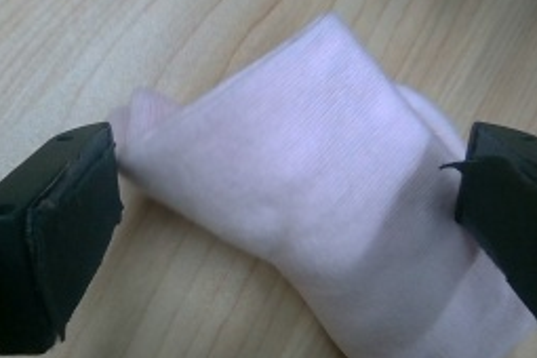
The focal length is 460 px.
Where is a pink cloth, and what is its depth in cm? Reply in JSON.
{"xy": [295, 161], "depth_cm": 9.3}
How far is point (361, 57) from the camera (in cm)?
9.4
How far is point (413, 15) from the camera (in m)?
0.149
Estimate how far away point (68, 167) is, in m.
0.074
